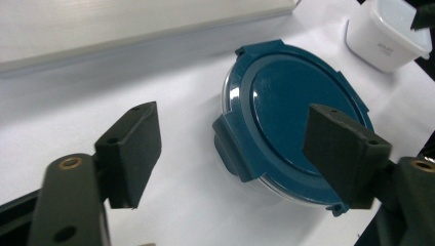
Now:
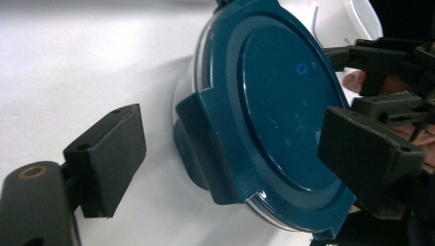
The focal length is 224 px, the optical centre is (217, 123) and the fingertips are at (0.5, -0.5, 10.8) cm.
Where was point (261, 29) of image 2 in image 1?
[269, 64]
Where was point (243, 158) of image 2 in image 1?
[256, 152]
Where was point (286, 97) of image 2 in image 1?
[293, 108]
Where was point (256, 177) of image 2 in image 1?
[267, 164]
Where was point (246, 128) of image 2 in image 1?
[259, 132]
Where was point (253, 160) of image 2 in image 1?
[265, 153]
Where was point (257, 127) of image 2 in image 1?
[266, 132]
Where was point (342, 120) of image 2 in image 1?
[321, 117]
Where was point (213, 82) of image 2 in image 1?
[232, 107]
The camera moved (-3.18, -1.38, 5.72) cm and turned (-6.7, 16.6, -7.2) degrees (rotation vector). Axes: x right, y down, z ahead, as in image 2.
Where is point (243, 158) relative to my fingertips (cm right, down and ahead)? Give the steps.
Same point in image 1: (256, 152)
Lens distortion: small
Without the rotation = (256, 152) rotated by (6.7, -16.6, 7.2) degrees = (188, 126)
Disparity in x = 188 - 243 = -55 px
Pixels from centre = 188 - 217 = -29 px
Depth = (focal length · move right - pixels from centre · move ahead) / disparity = (224 · (-3.18) - (-29) · 5.72) / (-55) = (-712.32 - (-165.88)) / (-55) = -546.44 / (-55) = 9.9 cm
Right of the camera = (x - centre x) · depth / focal length = (243 - 217) · 9.9 / 224 = 1.1 cm
Down from the camera = (y - centre y) · depth / focal length = (158 - 123) · 9.9 / 224 = 1.5 cm
From the fingertips = (right, down, depth) - fingertips = (1.1, 1.5, 9.9) - (0.5, -0.5, 10.8) = (0.6, 2.0, -0.9) cm
Is that point where the fingertips would close? maybe
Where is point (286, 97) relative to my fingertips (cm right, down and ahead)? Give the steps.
Same point in image 1: (293, 108)
Lens distortion: small
Without the rotation = (293, 108) rotated by (6.7, -16.6, 7.2) degrees = (229, 88)
Disparity in x = 229 - 286 = -57 px
Pixels from centre = 229 - 217 = 12 px
Depth = (focal length · move right - pixels from centre · move ahead) / disparity = (224 · (-3.18) - 12 · 5.72) / (-57) = (-712.32 - 68.64) / (-57) = -780.96 / (-57) = 13.7 cm
Right of the camera = (x - centre x) · depth / focal length = (286 - 217) · 13.7 / 224 = 4.2 cm
Down from the camera = (y - centre y) · depth / focal length = (97 - 123) · 13.7 / 224 = -1.6 cm
From the fingertips = (right, down, depth) - fingertips = (4.2, -1.6, 13.7) - (0.5, -0.5, 10.8) = (3.7, -1.1, 2.9) cm
Is that point where the fingertips would close? no
